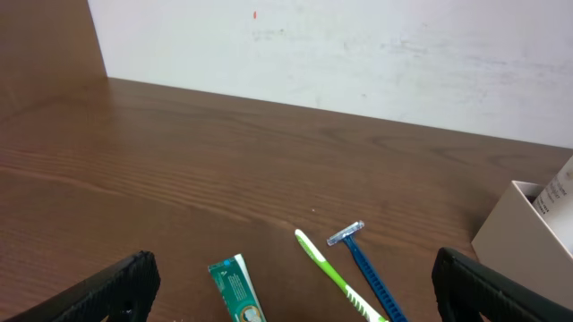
Which direction, right or left, do you sweep the green toothpaste tube to get it farther from the gripper, as the camera sees it?
left
Would a small move of the gripper to the camera's right take it farther from the green toothpaste tube?
yes
